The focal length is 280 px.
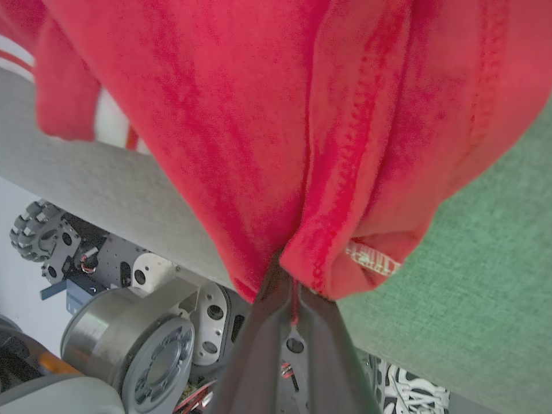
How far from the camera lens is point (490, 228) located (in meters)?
0.088

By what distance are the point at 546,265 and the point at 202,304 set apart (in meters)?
0.333

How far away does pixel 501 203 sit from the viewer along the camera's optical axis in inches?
3.30

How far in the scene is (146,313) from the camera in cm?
30.4

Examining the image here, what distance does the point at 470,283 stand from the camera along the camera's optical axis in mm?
97

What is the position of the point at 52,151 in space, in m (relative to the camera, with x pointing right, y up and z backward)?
(-0.126, 0.031, -0.162)

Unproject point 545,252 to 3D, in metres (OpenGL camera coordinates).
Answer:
(0.086, -0.015, -0.085)

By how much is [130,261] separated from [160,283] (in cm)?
6.0

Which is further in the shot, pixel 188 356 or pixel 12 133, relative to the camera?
pixel 188 356

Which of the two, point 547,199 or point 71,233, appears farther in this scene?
point 71,233

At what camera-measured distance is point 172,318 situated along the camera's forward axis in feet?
1.028

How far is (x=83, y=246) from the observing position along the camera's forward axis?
416 mm

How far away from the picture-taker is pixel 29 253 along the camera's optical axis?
1.400 ft

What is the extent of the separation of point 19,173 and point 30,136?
0.044 m

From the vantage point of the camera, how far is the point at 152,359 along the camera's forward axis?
0.295 meters

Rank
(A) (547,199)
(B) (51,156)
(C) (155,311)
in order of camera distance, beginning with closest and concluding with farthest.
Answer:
(A) (547,199)
(B) (51,156)
(C) (155,311)

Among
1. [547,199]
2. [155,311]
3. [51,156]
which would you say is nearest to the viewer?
[547,199]

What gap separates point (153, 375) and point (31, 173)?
0.236 m

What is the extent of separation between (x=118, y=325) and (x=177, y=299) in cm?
6.2

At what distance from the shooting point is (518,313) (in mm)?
93

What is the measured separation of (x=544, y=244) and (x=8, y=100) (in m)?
0.252

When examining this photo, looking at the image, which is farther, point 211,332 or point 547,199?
point 211,332

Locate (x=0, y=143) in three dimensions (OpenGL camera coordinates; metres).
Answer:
(-0.175, 0.040, -0.181)
